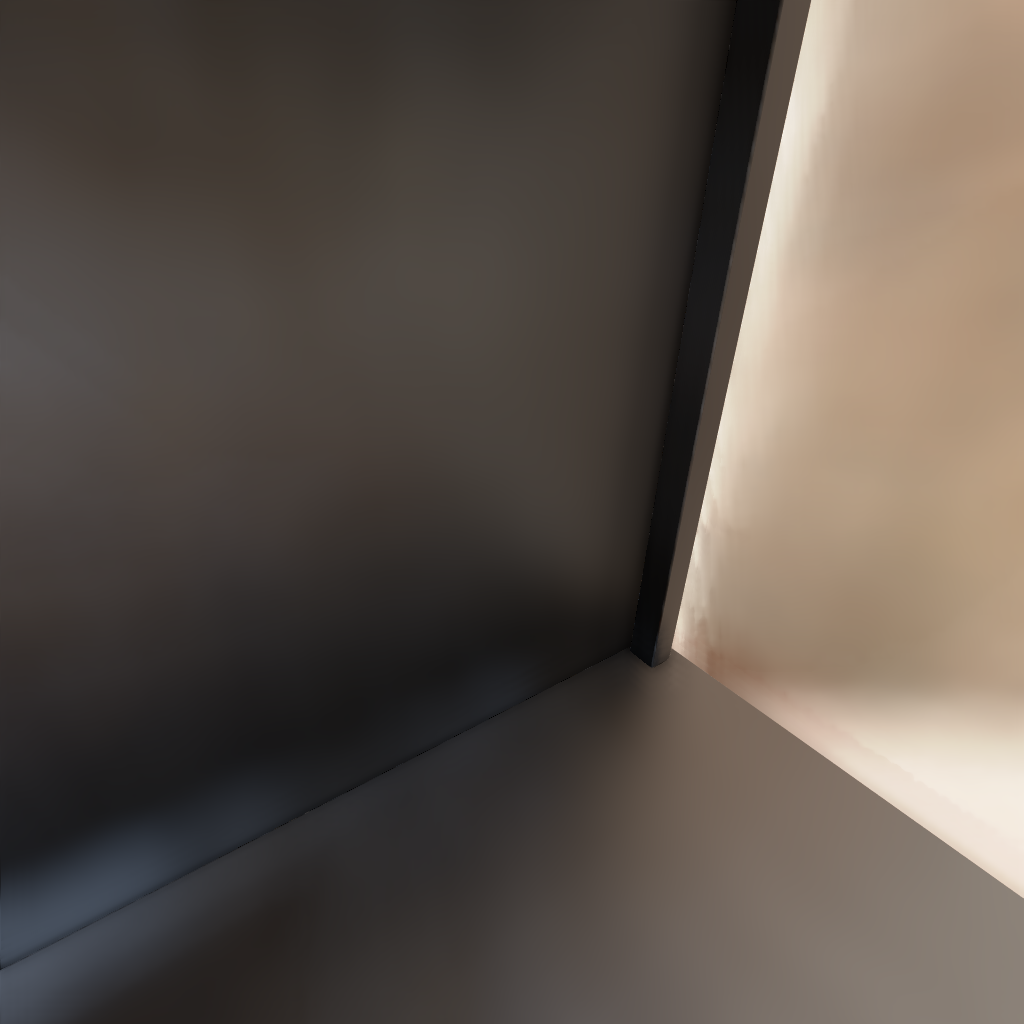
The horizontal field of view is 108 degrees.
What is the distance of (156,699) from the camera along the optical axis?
0.613 ft

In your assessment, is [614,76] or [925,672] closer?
[614,76]

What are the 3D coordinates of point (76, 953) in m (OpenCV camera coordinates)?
(-0.229, 0.232, 0.194)

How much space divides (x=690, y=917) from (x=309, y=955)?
0.684 ft

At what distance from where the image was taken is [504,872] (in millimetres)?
227

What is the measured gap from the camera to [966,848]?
273mm

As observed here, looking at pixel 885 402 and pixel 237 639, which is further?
pixel 885 402

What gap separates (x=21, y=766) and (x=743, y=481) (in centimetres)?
51.0

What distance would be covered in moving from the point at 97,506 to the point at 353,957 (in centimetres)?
25.5

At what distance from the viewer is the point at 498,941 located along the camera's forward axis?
20.0 cm

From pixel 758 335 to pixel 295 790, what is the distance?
50.6 cm

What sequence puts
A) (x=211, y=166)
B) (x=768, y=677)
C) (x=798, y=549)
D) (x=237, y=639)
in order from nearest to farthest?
(x=211, y=166)
(x=237, y=639)
(x=798, y=549)
(x=768, y=677)

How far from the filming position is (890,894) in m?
0.220

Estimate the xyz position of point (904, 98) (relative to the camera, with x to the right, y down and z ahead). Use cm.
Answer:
(24.9, -26.3, 23.5)

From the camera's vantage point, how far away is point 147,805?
0.201m

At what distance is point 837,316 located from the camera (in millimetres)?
281

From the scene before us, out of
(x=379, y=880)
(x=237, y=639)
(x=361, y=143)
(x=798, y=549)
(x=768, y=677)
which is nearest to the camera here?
(x=361, y=143)

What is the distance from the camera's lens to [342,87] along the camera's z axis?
151 millimetres

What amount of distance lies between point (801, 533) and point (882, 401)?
0.116 meters

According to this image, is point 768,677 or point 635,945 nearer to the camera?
point 635,945

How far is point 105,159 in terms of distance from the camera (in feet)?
0.414

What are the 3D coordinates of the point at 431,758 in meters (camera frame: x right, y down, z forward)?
(-0.064, 0.195, 0.292)

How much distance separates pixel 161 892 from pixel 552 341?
16.01 inches
